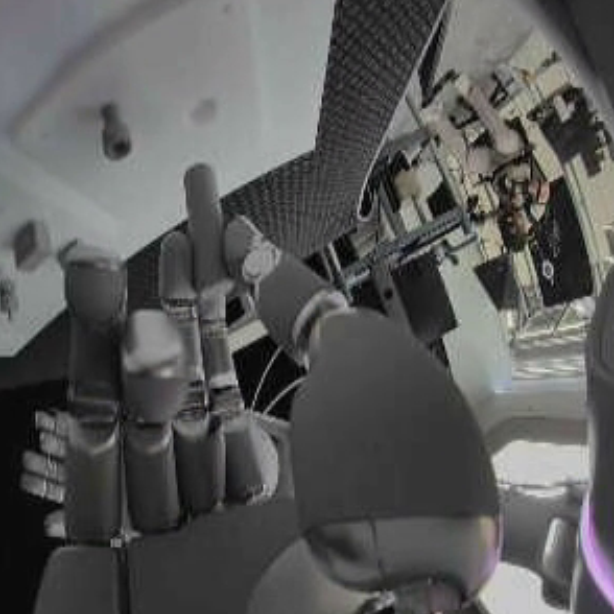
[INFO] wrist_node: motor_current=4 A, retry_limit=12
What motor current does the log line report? The motor current is 4 A.
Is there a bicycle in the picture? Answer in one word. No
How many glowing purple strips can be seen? There is one glowing purple strip.
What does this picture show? A grey robotic hand reaches toward a white tabletop with a few small objects on it, with a cluttered room in the background.
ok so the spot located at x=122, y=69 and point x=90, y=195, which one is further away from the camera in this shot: Between the spot located at x=122, y=69 and point x=90, y=195, the one lying at greater depth is point x=90, y=195.
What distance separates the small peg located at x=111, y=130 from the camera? The range from the camera to the small peg located at x=111, y=130 is 9.3 centimeters.
